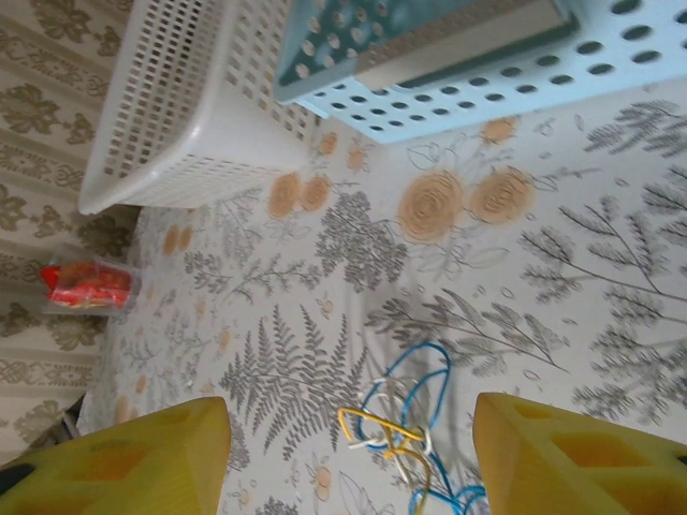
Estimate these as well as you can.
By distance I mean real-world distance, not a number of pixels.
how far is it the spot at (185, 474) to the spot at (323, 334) ~19.9 centimetres
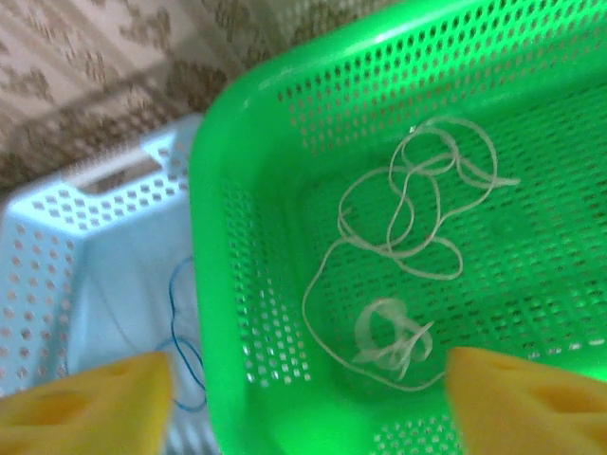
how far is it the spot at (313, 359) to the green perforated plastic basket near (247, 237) ~9.6 centimetres
